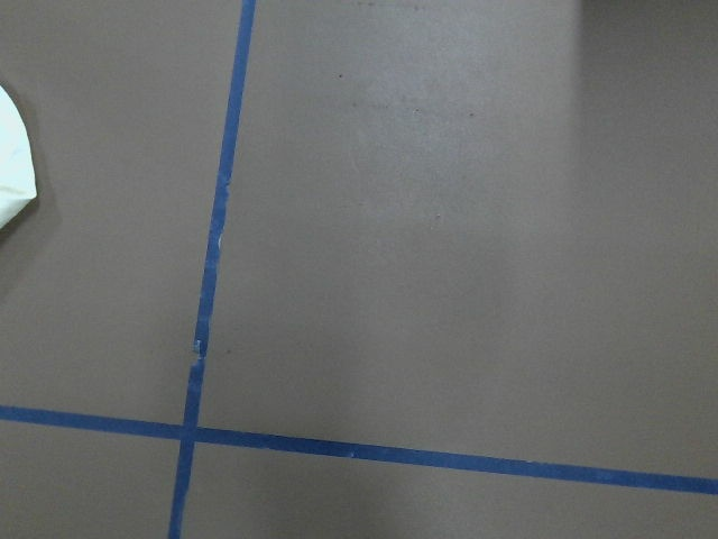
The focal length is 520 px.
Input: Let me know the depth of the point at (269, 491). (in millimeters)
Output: approximately 349mm
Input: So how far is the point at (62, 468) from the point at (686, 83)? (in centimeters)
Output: approximately 51.8cm
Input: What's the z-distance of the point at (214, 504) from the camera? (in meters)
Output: approximately 0.349m
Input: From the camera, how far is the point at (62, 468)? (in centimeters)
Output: approximately 35.4cm
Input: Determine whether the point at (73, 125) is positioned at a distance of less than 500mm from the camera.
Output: yep
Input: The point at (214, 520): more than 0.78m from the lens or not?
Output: nope
